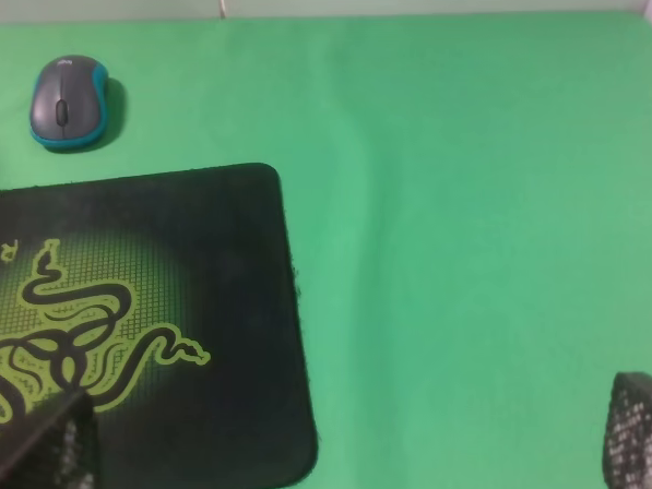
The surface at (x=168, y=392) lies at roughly 0.39 m from the camera.
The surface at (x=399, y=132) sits 0.54 m from the camera.
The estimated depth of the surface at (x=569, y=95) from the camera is 0.57 m.
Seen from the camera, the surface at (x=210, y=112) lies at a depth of 0.55 m.
